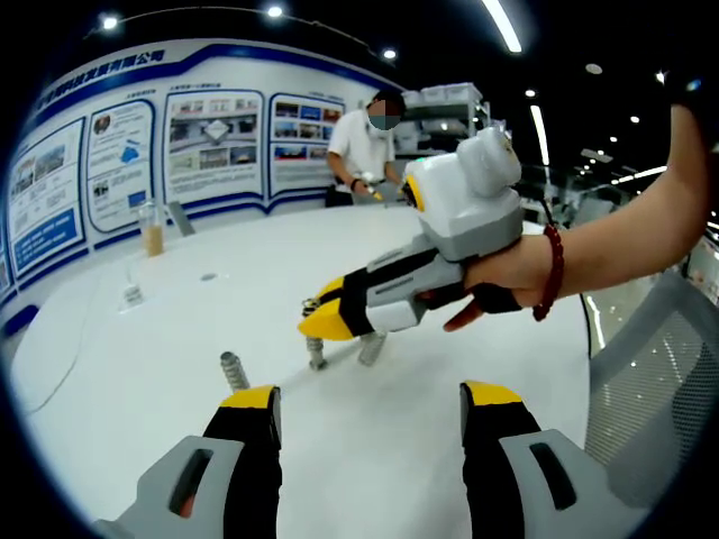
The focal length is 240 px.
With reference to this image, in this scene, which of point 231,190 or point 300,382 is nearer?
point 300,382

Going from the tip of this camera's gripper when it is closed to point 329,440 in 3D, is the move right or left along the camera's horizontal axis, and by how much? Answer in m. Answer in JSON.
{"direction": "left", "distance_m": 0.030}

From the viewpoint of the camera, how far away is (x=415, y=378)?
205 mm

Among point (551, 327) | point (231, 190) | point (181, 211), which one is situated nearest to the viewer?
point (551, 327)

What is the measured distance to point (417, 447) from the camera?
0.453 feet

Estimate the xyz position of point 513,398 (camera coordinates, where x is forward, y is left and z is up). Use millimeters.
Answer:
(80, -65, -54)

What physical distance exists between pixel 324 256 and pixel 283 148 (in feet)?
6.744

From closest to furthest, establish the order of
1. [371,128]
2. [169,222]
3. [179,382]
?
[179,382], [371,128], [169,222]

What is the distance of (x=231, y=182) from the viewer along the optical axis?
178.5cm

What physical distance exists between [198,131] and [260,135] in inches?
24.11

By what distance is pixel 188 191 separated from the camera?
4.937 ft

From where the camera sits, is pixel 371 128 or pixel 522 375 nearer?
pixel 522 375

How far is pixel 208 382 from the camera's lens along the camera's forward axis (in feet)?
0.589

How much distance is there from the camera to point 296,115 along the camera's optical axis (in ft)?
6.406

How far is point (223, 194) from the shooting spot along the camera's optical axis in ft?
5.773

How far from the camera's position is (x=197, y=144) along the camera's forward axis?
4.596ft

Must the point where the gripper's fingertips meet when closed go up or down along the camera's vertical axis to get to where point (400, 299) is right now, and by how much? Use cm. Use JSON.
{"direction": "up", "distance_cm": 4.4}

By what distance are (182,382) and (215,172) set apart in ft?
6.860

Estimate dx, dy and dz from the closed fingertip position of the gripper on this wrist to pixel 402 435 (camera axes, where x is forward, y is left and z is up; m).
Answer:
(0.034, -0.025, -0.062)

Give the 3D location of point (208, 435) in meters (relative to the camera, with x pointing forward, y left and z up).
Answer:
(0.058, 0.057, -0.058)

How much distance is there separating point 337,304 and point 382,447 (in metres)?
0.113

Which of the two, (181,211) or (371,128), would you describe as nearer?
(181,211)

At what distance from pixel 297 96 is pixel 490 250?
2634 mm

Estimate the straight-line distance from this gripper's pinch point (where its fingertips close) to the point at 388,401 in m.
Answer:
0.083

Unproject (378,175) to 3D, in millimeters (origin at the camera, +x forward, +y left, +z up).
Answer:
(1464, -81, 652)

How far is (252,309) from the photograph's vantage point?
0.311 metres

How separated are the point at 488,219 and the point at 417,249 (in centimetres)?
7.4
